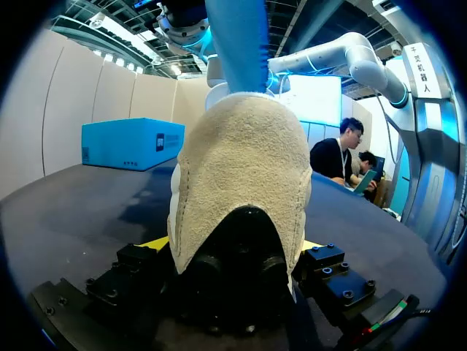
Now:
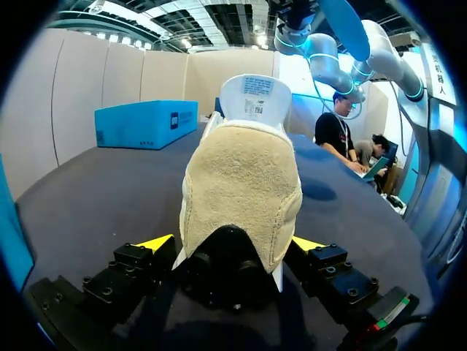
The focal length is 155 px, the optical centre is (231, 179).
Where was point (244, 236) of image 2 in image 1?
moved
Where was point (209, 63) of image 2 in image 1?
[197, 90]
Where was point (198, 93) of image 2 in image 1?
[185, 120]
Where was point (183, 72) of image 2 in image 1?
[172, 98]
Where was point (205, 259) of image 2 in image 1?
moved
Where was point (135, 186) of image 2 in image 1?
[114, 203]
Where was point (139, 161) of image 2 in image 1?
[121, 180]
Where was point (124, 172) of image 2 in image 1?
[105, 189]
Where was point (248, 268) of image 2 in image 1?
moved
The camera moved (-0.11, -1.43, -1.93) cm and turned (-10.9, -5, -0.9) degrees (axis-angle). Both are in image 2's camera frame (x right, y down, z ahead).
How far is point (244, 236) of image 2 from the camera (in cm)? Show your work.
In image 1: it moved, so can't triangulate
Depth by eye ≈ 6.0 cm
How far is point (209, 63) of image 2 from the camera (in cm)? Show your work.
In image 1: (197, 90)
Lens distortion: too large to triangulate
Depth by eye ≈ 202.8 cm
